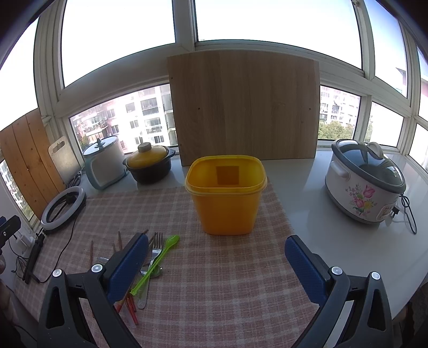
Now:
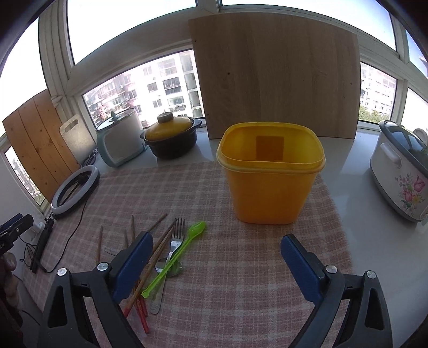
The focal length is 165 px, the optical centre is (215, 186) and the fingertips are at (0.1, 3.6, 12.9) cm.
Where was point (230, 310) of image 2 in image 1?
[202, 301]
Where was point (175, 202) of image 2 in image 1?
[153, 220]
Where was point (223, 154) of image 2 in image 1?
[189, 183]
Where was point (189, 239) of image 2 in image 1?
[167, 248]
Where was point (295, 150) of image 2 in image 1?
[248, 176]
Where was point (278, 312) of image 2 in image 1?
[240, 302]
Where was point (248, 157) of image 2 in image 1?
[210, 184]
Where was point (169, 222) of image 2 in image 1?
[150, 236]
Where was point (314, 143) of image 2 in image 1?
[260, 169]
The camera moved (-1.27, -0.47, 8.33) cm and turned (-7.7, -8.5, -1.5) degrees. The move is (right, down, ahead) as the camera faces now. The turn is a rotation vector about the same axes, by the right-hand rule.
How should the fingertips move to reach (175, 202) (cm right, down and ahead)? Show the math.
Same point in image 1: (153, 220)
Lens distortion: small
Without the rotation = (153, 220) rotated by (7.7, 8.5, 1.5) degrees = (180, 195)
Parallax in y = 195 - 202 = -7 px, too small to triangulate
Depth ≈ 34.9 cm
Right of the camera ≈ -8.8 cm
Down from the camera ≈ 3.6 cm
Offset = (right, down, depth) - fingertips = (-8.8, 3.6, 34.9) - (0.1, 3.6, 12.9) = (-8.9, 0.0, 22.0) cm
Between the fingers? no
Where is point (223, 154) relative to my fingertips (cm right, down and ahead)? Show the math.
Same point in image 1: (189, 183)
Lens distortion: small
Without the rotation = (189, 183) rotated by (7.7, 8.5, 1.5) degrees = (214, 160)
Parallax in x = 214 - 223 = -9 px, too small to triangulate
Depth ≈ 21.8 cm
Right of the camera = (x - centre x) · depth / focal length = (223 - 215) · 21.8 / 165 = 1.1 cm
Down from the camera = (y - centre y) · depth / focal length = (154 - 186) · 21.8 / 165 = -4.2 cm
Offset = (right, down, depth) - fingertips = (1.1, -4.2, 21.8) - (0.1, 3.6, 12.9) = (1.0, -7.8, 8.9) cm
Between the fingers? no
